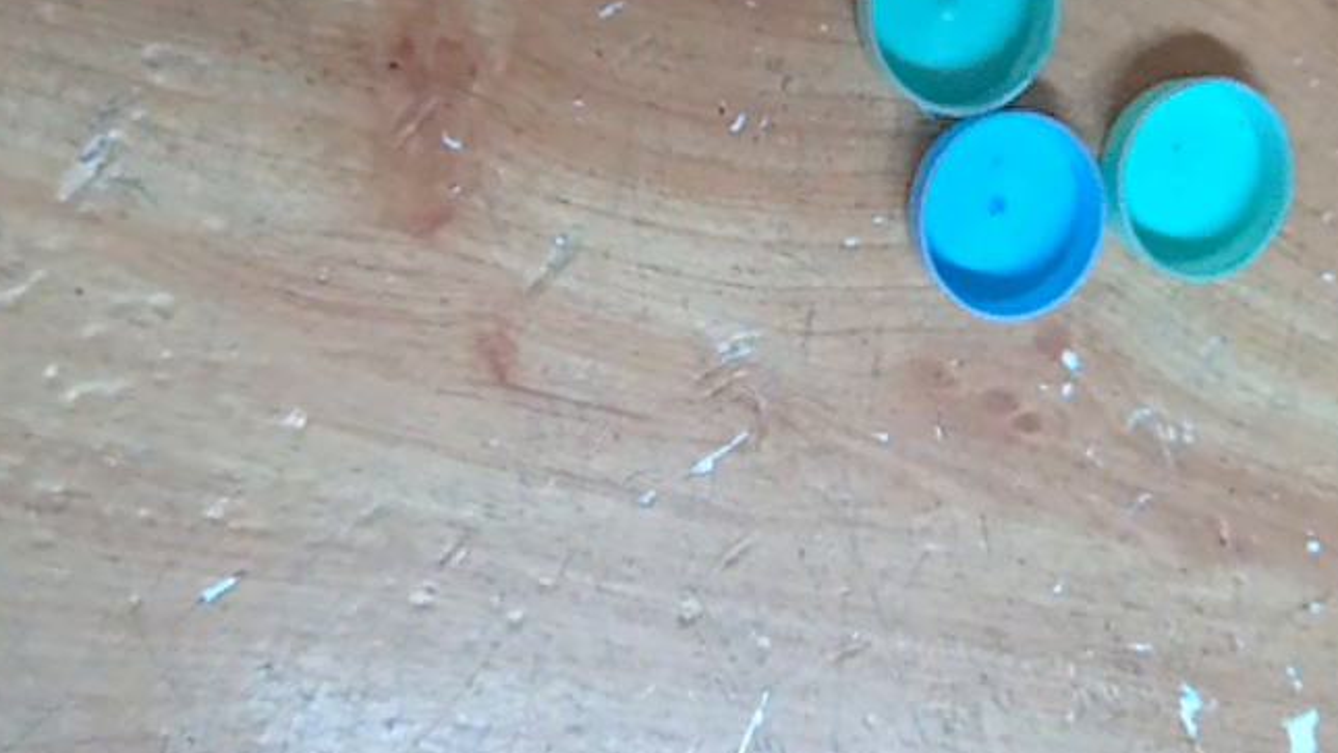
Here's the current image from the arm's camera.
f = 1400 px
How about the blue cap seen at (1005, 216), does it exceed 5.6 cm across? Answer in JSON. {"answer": false}
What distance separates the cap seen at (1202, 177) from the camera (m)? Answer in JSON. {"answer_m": 0.199}
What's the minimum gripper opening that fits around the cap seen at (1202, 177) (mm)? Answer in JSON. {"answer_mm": 27}
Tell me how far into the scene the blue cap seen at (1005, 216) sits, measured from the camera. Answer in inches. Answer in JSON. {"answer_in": 7.6}
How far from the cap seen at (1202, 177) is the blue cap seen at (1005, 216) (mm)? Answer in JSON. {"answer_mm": 30}
